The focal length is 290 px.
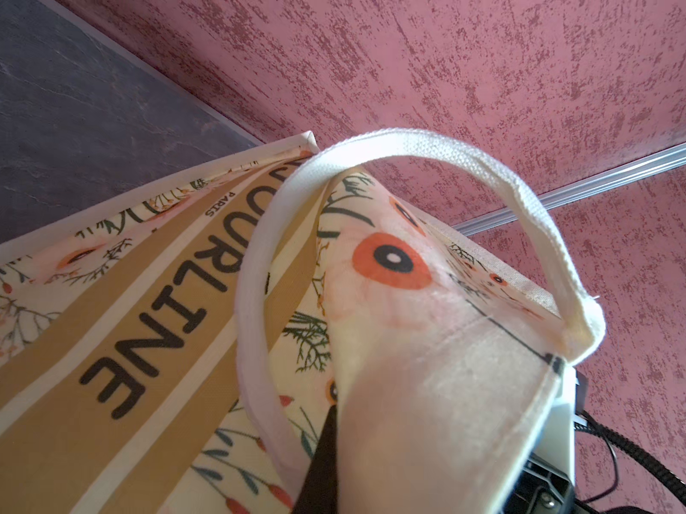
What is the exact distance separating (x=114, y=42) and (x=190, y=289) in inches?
15.60

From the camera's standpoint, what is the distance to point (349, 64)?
0.41 meters

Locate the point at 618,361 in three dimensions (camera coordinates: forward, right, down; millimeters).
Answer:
(618, 611, 216)

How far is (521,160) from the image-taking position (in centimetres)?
61.9

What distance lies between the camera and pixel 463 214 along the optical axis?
0.83 m

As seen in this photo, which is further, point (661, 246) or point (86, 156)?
point (661, 246)

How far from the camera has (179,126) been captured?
1.286 feet

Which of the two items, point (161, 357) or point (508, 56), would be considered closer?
point (161, 357)

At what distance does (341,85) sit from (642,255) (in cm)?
75.1

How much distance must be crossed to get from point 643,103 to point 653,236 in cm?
30.3

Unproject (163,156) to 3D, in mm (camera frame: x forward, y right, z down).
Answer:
(366, -223, -118)

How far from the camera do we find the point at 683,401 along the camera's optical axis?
0.55m

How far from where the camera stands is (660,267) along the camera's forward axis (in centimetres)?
60.8

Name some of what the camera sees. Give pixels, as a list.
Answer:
- white handle [434, 147]

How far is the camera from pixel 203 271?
0.455 feet

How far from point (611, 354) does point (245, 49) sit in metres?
0.90

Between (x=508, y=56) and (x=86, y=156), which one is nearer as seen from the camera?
(x=86, y=156)

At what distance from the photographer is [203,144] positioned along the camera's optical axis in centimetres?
41.5
